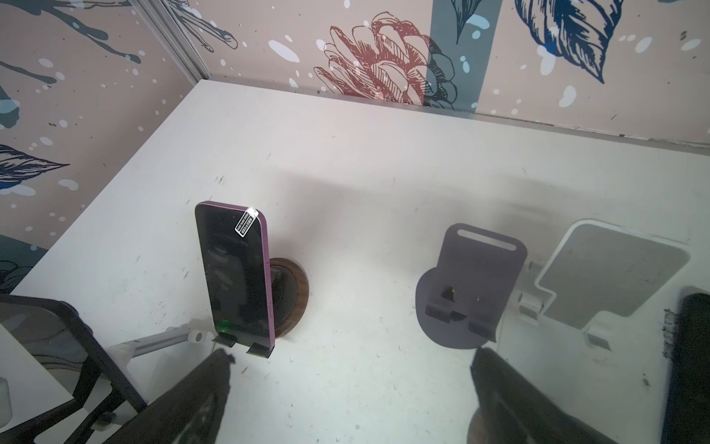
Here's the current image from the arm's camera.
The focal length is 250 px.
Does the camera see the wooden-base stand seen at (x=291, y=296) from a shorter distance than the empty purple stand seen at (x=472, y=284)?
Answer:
no
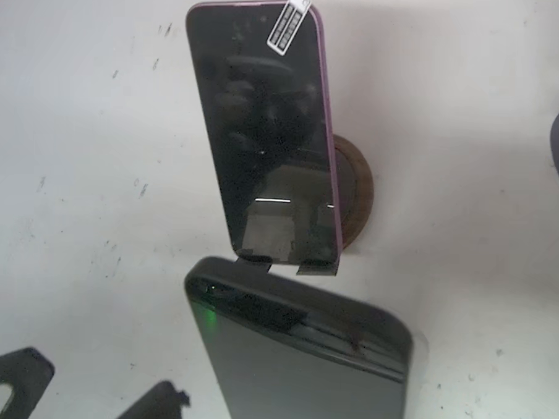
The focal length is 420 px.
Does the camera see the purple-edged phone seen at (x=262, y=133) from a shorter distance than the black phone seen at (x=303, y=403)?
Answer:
no
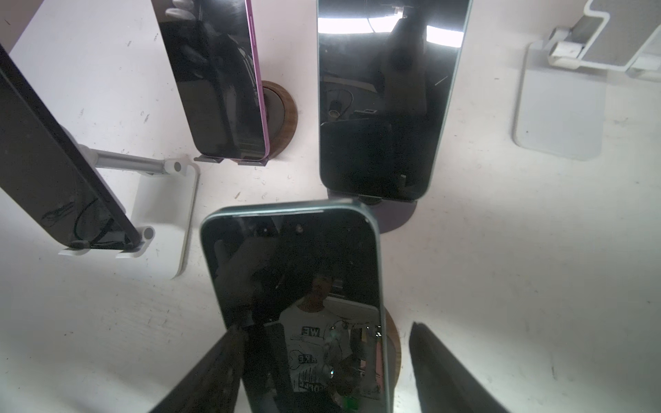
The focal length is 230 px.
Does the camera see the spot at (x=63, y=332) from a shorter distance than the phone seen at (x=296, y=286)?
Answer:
no
